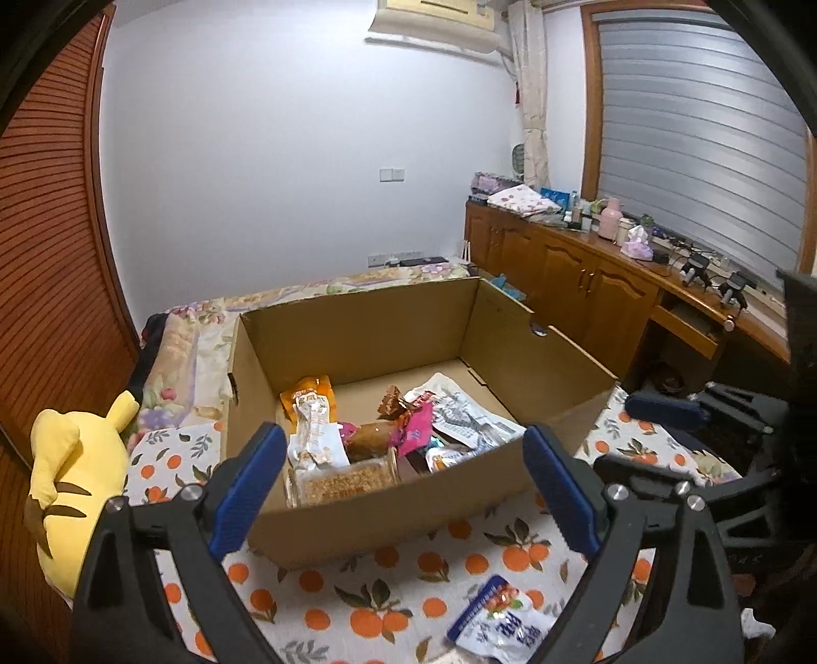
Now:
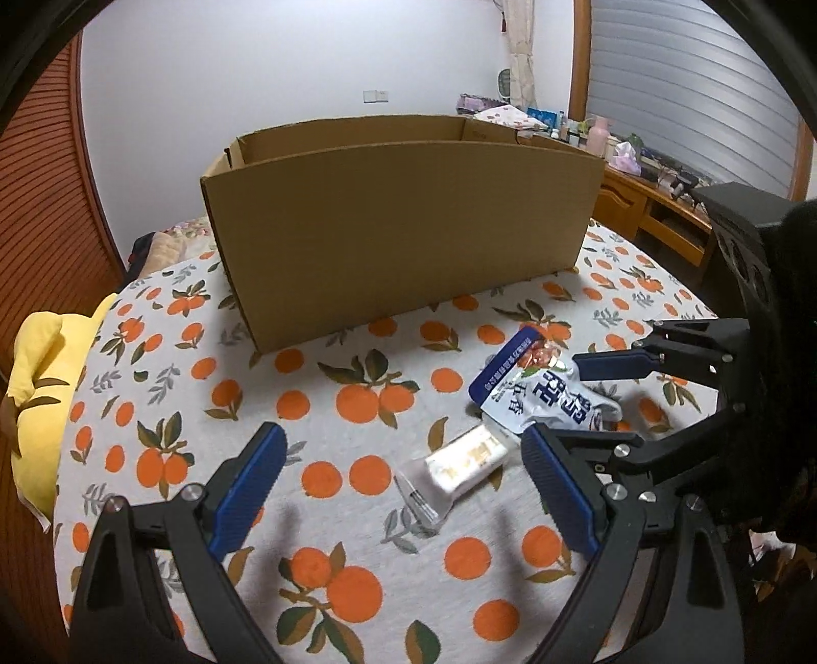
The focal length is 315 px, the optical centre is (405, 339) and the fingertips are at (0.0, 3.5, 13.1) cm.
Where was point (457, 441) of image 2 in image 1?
[438, 657]
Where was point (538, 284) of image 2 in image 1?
[531, 496]
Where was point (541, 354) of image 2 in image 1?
[503, 598]
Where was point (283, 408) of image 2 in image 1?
[310, 621]
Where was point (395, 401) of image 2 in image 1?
[394, 623]
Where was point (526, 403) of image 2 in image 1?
[490, 636]
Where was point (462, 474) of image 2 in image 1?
out of view
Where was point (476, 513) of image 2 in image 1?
out of view
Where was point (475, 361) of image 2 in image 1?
[460, 591]
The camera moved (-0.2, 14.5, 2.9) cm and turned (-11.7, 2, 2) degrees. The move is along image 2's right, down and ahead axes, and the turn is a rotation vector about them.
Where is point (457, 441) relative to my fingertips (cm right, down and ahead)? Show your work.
Match in image 1: (438, 657)
Lens distortion: too large to triangulate
Depth ≈ 14.3 cm
Right of the camera ≈ 2.5 cm
Down from the camera ≈ 4.9 cm
Offset = (right, down, depth) − fingertips = (2.5, 4.9, 14.3) − (0.0, 3.5, 13.1) = (2.5, 1.4, 1.2) cm
Between the fingers? maybe
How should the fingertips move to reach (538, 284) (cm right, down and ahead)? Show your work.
Match in image 1: (531, 496)
Lens distortion: too large to triangulate
Depth ≈ 26.9 cm
Right of the camera ≈ 12.3 cm
Down from the camera ≈ -5.1 cm
Offset = (right, down, depth) − fingertips = (12.3, -5.1, 26.9) − (0.0, 3.5, 13.1) = (12.3, -8.6, 13.8) cm
Between the fingers? no
